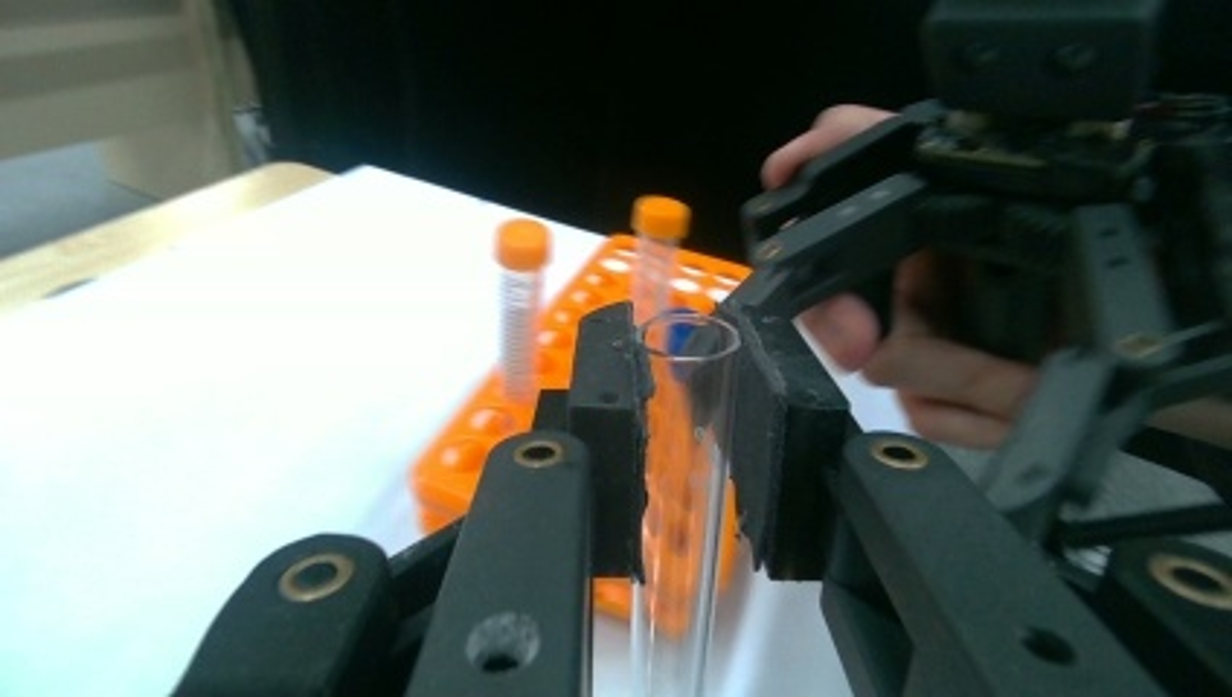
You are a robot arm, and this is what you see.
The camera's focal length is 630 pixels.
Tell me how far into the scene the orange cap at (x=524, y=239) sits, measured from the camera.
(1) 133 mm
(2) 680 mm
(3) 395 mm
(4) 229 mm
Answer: (4) 229 mm
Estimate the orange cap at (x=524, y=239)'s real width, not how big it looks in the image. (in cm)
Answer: 1.8 cm
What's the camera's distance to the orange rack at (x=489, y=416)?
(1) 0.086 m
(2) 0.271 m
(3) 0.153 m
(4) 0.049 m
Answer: (2) 0.271 m
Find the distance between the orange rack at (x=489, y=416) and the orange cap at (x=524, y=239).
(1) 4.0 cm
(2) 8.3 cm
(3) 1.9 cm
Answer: (2) 8.3 cm
